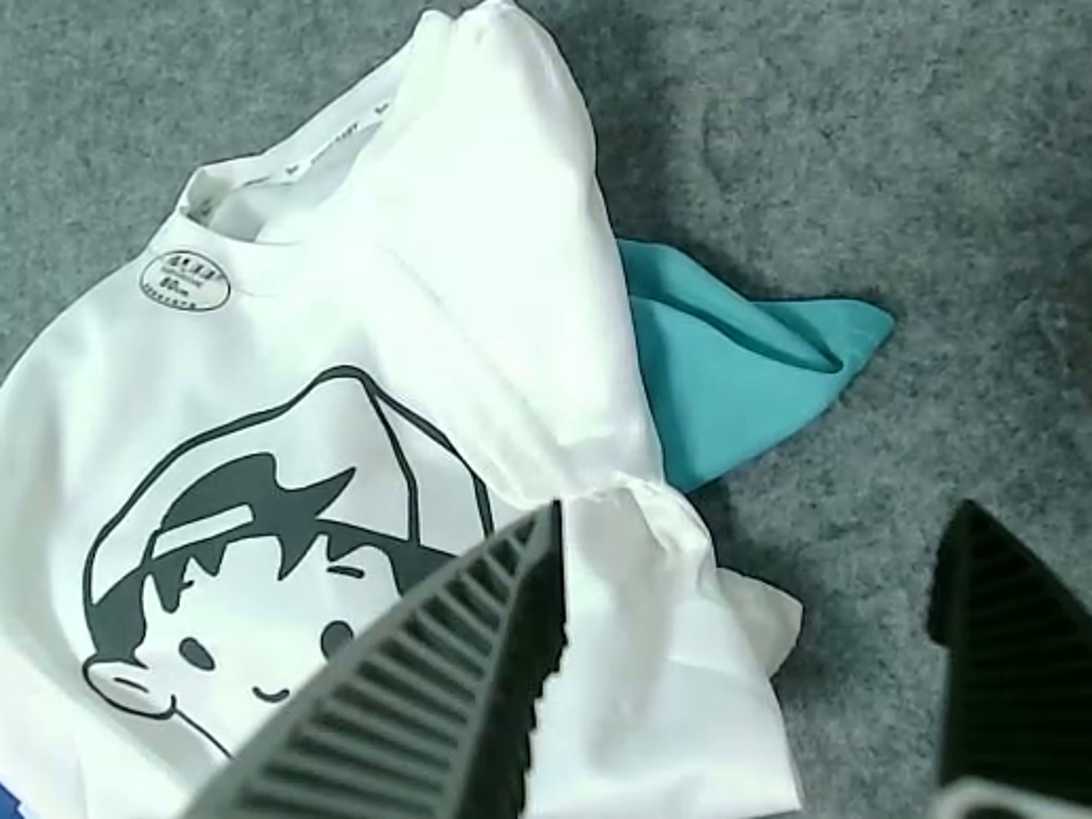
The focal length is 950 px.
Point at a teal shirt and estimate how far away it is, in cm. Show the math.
Position in the image: (740, 374)
Edge pixels: (700, 486), (751, 301)
Size in the image = √((751 − 700)² + (486 − 301)²) = 192 px
Actual size ≈ 5.8 cm
Depth = focal length × actual size / size in the image = 950 × 5.8 / 192 = 28.7 cm
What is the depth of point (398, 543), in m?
0.257
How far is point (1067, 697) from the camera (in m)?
0.089
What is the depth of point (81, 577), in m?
0.262
